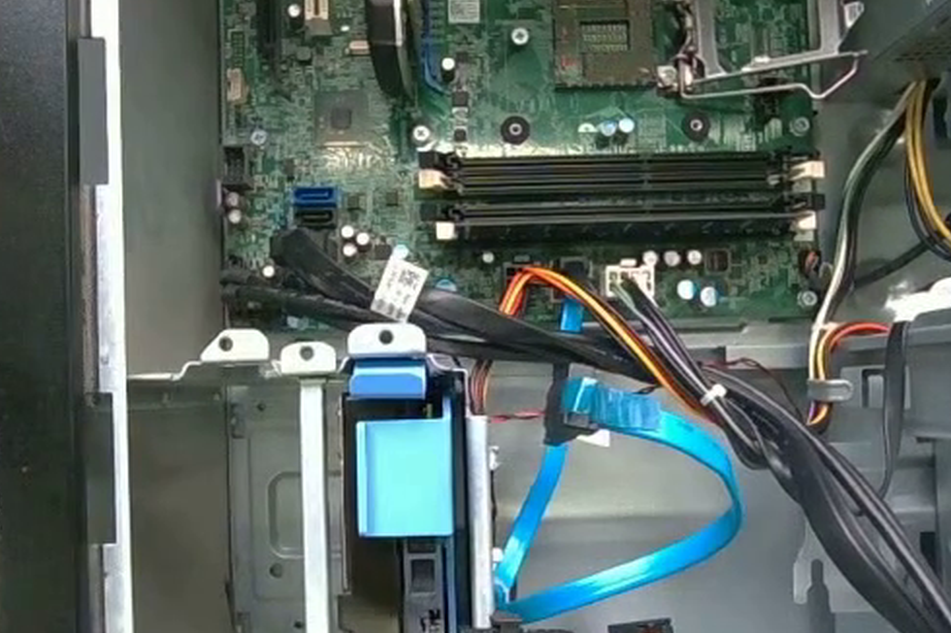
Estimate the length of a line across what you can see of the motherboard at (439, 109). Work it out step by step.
Physical size ≈ 24.3 cm
Edges: (224, 109), (812, 109)
Size in the image = 812 − 224 = 588 px
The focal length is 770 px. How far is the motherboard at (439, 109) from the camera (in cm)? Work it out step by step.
Distance from the camera = focal length × physical size / size in the image = 770 × 24.3 / 588 = 31.8 cm
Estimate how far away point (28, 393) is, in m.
0.156
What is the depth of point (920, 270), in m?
0.325
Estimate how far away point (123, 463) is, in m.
0.163
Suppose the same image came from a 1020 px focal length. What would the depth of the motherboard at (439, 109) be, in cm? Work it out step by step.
Distance from the camera = focal length × physical size / size in the image = 1020 × 24.3 / 588 = 42.2 cm
